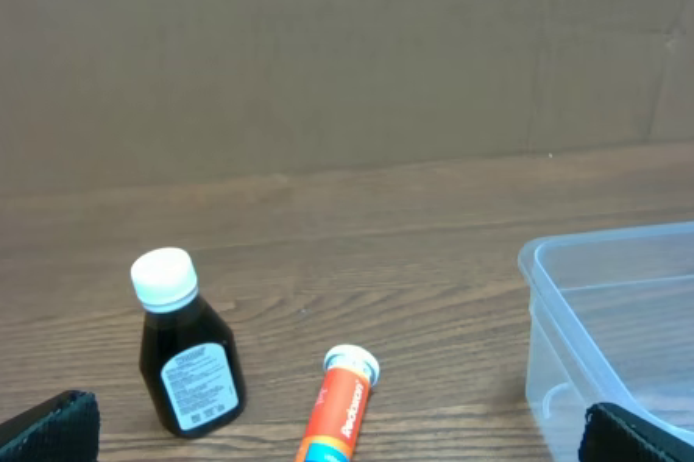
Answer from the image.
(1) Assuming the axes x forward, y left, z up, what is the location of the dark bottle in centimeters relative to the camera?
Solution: (26.7, 7.9, -6.2)
